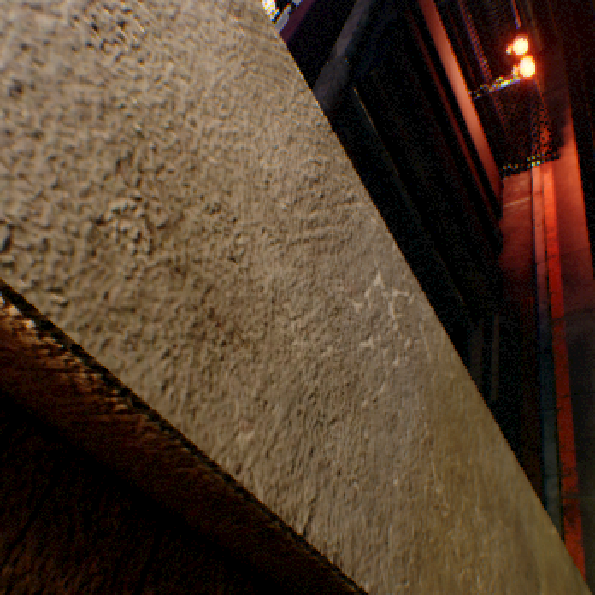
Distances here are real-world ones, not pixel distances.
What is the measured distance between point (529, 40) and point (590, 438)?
1569 centimetres

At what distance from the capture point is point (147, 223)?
131 cm

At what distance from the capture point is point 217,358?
4.55 feet

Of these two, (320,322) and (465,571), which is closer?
(320,322)

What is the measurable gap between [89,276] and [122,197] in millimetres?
223

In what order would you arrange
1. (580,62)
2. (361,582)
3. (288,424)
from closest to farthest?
(288,424)
(361,582)
(580,62)

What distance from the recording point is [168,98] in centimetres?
148

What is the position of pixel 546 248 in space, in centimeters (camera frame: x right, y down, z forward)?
(585, -108, 1291)

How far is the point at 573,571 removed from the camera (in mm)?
4321

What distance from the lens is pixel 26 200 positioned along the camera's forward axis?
3.48ft

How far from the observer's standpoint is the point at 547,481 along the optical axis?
882 cm

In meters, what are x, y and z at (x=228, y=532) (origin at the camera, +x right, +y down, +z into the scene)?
(-0.21, 0.72, 1.61)

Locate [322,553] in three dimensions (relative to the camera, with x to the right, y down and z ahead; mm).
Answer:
(74, 757, 1546)

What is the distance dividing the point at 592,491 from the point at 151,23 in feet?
30.6

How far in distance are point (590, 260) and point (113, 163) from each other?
42.3 feet

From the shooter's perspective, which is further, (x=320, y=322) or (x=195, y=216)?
(x=320, y=322)

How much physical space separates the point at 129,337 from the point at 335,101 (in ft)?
27.4

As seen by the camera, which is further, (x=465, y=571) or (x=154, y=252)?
(x=465, y=571)

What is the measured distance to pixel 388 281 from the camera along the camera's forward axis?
7.99ft

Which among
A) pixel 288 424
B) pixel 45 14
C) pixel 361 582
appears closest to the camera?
pixel 45 14

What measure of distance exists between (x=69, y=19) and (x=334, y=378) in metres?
1.22

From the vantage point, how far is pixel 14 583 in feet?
3.95

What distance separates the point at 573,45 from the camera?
70.8ft
